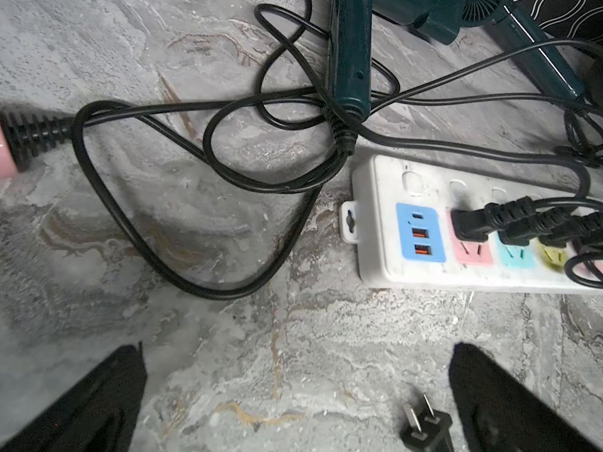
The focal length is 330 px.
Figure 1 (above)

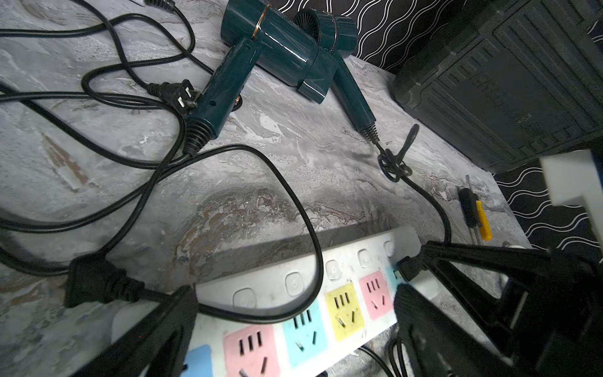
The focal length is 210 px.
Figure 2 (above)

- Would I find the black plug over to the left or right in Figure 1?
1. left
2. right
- 2
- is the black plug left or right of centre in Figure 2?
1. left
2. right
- 1
